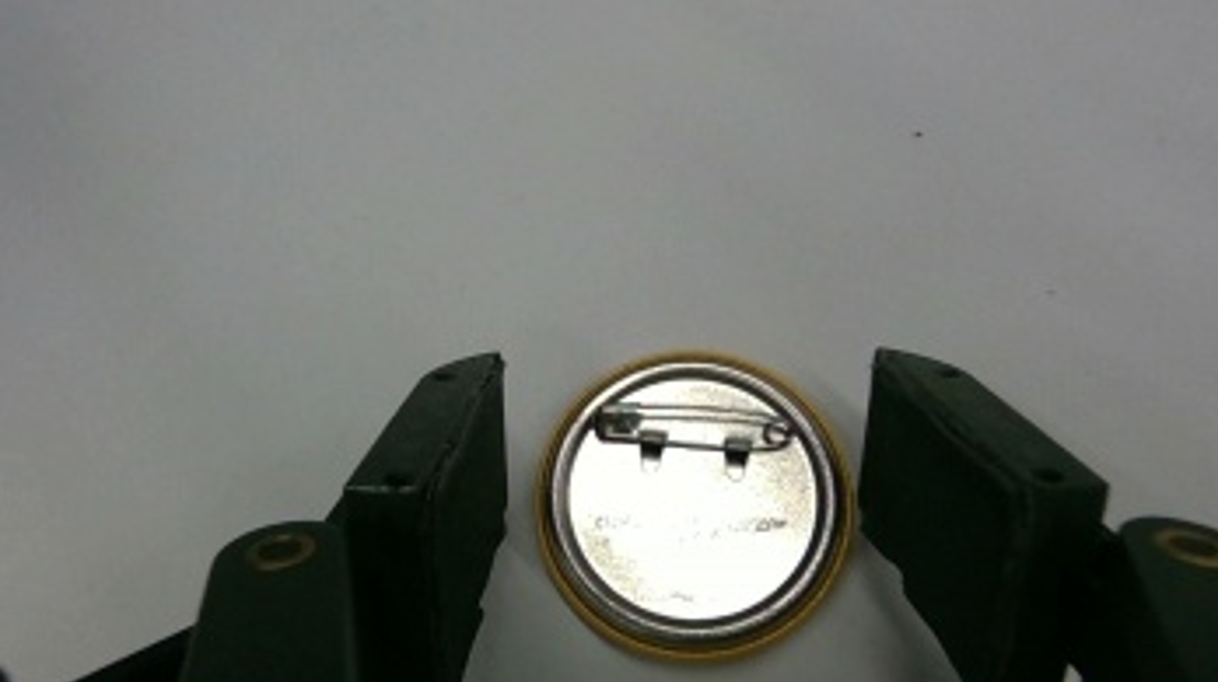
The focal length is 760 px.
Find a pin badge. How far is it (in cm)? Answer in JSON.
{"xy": [687, 505], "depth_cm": 10.6}
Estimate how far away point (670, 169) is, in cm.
13.6
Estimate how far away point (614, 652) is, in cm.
10.1
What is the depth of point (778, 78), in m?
0.145
